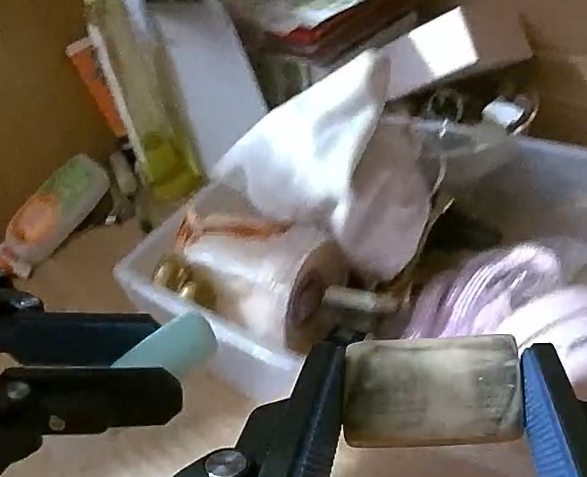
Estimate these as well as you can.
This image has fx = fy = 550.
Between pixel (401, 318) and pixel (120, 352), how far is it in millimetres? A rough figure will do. approx. 135 millimetres
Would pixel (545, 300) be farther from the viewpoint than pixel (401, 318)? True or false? false
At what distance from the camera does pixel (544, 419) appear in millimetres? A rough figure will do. approx. 87 millimetres
